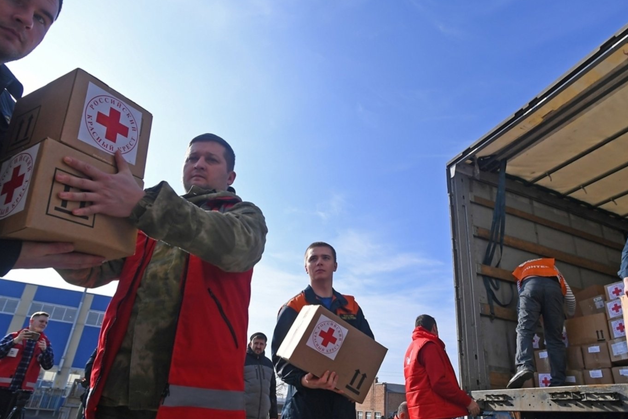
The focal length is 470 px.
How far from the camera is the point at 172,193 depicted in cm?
133

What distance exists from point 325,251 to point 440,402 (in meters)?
1.47

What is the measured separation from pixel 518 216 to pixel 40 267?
216 inches

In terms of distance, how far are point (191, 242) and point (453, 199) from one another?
4.29 metres

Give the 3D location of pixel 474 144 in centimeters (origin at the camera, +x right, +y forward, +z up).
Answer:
(181, 525, 72)

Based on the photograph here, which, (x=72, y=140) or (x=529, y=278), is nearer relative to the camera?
(x=72, y=140)

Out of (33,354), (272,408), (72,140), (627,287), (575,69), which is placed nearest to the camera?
(72,140)

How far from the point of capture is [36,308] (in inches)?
1072

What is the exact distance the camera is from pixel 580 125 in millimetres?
5096

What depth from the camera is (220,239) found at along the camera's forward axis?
4.63 ft

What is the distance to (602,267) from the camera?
619 cm

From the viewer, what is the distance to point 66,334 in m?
26.3

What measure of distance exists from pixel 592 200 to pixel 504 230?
6.52 feet

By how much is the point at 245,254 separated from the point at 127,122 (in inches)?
21.5

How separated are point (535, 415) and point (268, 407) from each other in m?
3.23

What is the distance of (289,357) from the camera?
9.14 feet

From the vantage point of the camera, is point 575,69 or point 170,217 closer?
point 170,217

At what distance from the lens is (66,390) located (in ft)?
74.6

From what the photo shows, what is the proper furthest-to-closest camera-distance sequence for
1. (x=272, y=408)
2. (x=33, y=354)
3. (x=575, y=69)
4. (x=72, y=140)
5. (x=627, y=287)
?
(x=272, y=408)
(x=33, y=354)
(x=575, y=69)
(x=627, y=287)
(x=72, y=140)

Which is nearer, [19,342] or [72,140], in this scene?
[72,140]

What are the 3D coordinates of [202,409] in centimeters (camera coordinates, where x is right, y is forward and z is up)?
(-33, 141, -60)

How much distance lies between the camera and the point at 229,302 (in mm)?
1623

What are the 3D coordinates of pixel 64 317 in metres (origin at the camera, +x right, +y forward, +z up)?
(-14.52, 27.50, -6.27)
